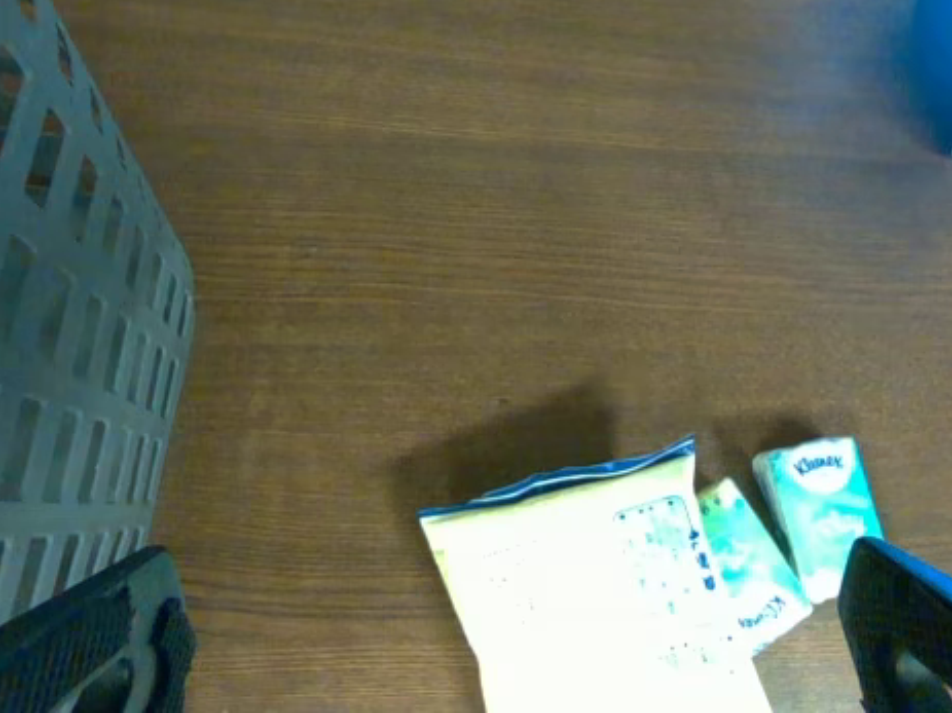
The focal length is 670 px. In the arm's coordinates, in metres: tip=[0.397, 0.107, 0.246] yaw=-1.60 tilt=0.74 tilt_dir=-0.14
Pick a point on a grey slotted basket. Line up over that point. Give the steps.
Grey slotted basket: pixel (27, 278)
Spot straight below the gripper: (467, 551)
Gap right in the picture ≈ -0.130 m
Gap up in the picture ≈ 0.075 m
Picture right, in the arm's axes = (cos(yaw), sin(yaw)) = (cos(-1.60), sin(-1.60)) = (-0.029, -1.000)
Picture up, in the arm's axes = (-sin(yaw), cos(yaw)) = (1.000, -0.029)
Move = gap right * picture right + gap up * picture up = -0.130 * (-0.029, -1.000) + 0.075 * (1.000, -0.029) = (0.079, 0.128) m
Target = tip + move = (0.397, 0.107) + (0.079, 0.128) = (0.476, 0.235) m
Length of the move = sqrt(0.079^2 + 0.128^2) = 0.150 m
Lined up before the move (within 0.02 m)? 0.150 >= 0.02, so no
